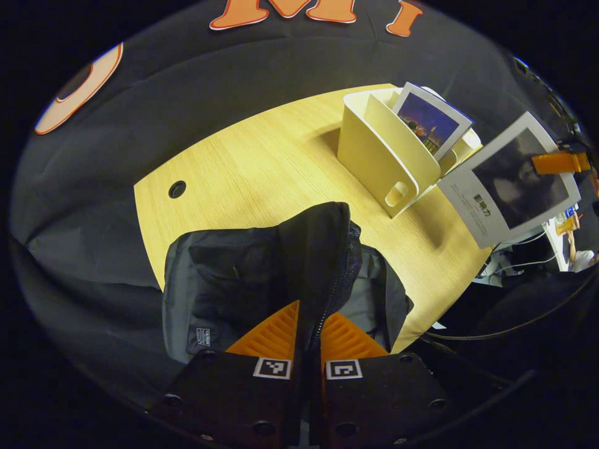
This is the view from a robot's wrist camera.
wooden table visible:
yes
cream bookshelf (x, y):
(376, 156)
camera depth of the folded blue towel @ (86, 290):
not found
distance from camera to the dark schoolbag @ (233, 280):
32.5 cm
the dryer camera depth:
not found
